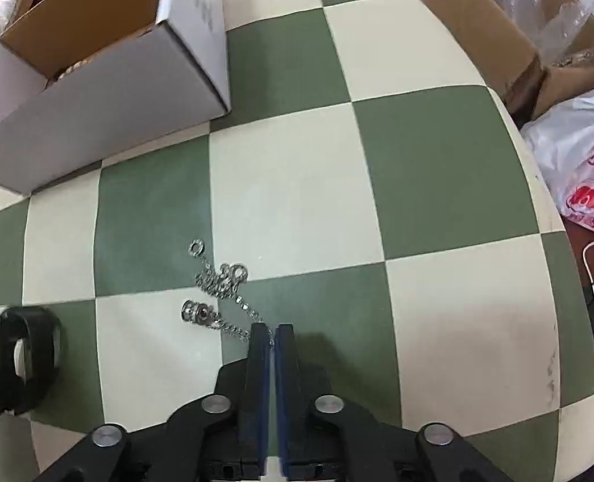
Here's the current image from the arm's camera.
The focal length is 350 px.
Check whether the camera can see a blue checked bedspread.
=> no
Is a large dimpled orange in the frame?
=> no
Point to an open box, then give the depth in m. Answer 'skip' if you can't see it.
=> (91, 98), 0.137 meters
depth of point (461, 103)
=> 0.153 meters
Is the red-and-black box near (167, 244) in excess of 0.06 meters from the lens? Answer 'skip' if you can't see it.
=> skip
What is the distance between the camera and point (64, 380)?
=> 0.163 meters
